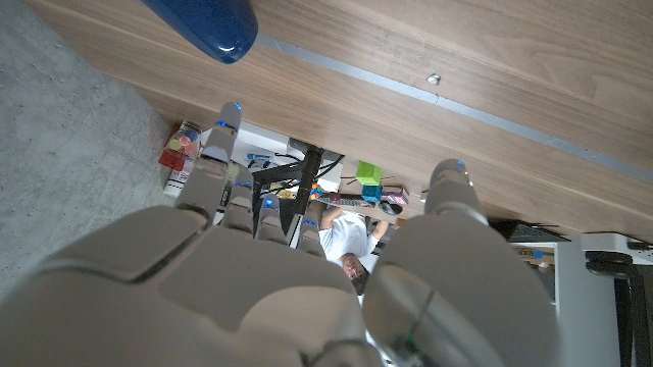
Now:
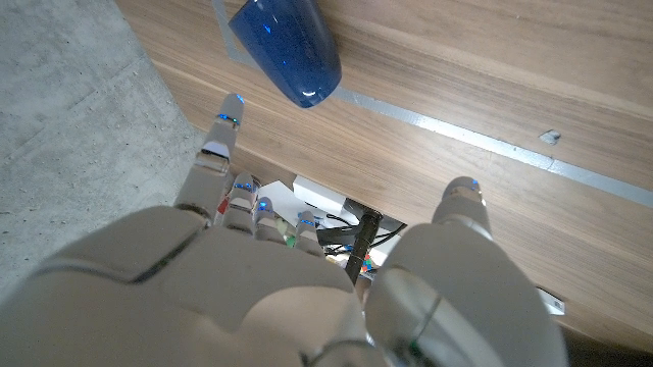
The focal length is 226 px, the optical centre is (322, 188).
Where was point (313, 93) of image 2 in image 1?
[232, 48]
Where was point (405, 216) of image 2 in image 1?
[342, 148]
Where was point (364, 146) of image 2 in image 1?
[295, 90]
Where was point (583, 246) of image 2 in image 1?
[463, 157]
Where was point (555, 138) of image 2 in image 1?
[437, 79]
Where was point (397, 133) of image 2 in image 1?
[321, 77]
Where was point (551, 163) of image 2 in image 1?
[437, 99]
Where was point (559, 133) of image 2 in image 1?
[439, 75]
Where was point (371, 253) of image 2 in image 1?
[319, 182]
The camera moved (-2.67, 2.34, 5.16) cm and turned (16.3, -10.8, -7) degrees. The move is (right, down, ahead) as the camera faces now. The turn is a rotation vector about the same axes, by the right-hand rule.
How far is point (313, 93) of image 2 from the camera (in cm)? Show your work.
In image 1: (232, 48)
Lens distortion: small, but non-square pixels can throw off triangulation
Depth by eye: about 24.7 cm
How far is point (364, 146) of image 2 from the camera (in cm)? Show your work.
In image 1: (295, 90)
Lens distortion: small, but non-square pixels can throw off triangulation
Depth by eye: about 37.4 cm
